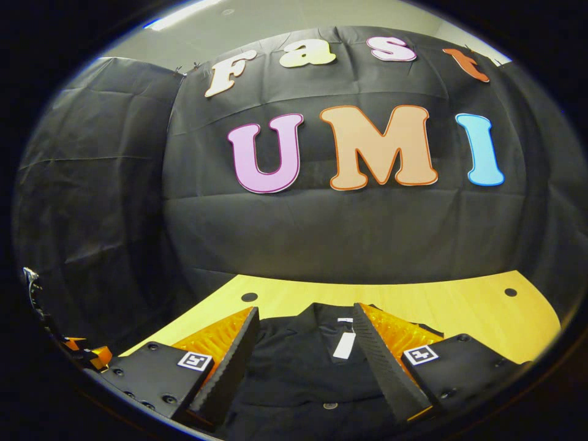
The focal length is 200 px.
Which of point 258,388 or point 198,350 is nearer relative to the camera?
point 198,350

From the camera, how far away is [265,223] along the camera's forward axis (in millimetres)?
719

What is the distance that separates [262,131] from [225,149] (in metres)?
0.161

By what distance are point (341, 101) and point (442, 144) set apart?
1.205 ft

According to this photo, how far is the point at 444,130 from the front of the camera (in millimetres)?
467

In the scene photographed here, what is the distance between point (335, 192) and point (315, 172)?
9.7 centimetres

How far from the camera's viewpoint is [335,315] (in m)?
0.455

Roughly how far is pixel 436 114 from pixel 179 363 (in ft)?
2.708

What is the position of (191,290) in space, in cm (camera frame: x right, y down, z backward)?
(-55.5, 40.9, -91.7)

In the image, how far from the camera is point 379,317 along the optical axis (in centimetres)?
11.1

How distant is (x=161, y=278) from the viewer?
2.753 ft

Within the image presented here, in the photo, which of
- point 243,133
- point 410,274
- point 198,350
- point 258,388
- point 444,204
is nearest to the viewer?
point 198,350

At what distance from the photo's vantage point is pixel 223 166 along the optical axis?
71.6cm

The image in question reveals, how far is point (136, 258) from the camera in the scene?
724mm

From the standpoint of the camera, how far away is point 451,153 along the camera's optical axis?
0.477 metres

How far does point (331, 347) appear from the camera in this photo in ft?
1.122

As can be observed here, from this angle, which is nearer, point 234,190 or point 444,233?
point 444,233

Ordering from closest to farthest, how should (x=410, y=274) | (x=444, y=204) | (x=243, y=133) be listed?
(x=444, y=204) → (x=410, y=274) → (x=243, y=133)

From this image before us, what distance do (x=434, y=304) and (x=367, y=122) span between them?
650mm

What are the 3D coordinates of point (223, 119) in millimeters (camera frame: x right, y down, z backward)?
(-281, -472, -687)

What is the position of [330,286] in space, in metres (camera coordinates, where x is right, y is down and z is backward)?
(0.121, 0.247, -0.627)

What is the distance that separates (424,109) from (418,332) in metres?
0.727
